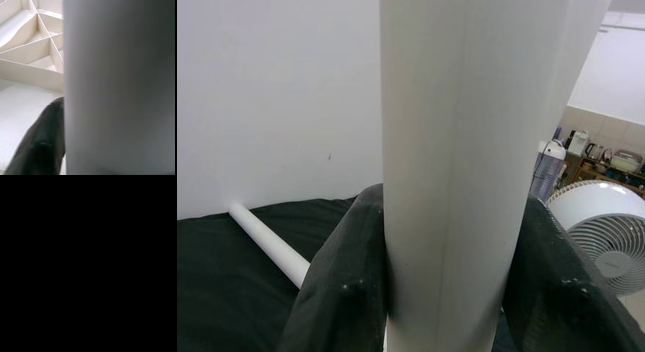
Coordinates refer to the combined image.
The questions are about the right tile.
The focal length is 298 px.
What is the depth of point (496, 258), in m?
0.062
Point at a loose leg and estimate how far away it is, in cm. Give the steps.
Location: (268, 245)
Opposite edges: (262, 249), (277, 235)
Apparent size = sqrt((277 - 262)^2 + (249 - 235)^2) = 21 px
Physical size: about 3.1 cm
Distance = focal length * physical size / apparent size = 298 * 3.1 / 21 = 44.0 cm
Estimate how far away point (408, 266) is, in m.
0.063
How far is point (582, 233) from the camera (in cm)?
63.1
